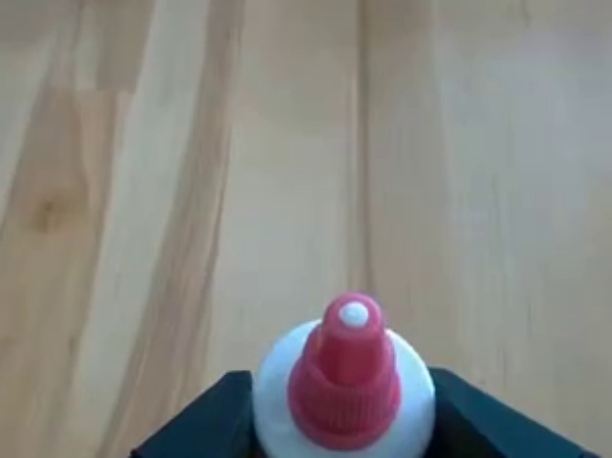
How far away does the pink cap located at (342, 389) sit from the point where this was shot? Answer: Around 9 cm.
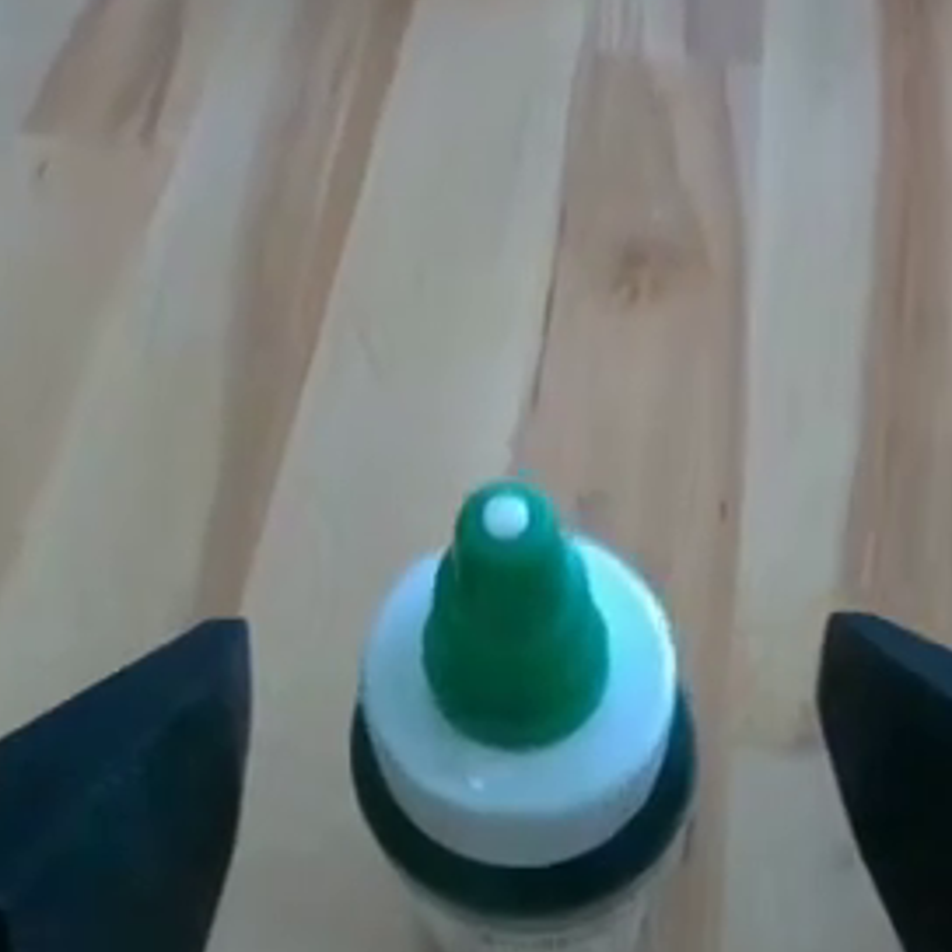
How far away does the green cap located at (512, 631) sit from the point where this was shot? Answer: Around 8 cm.
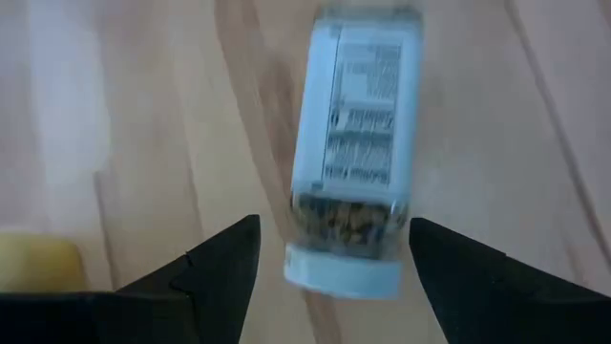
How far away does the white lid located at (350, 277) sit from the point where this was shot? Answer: Around 10 cm.
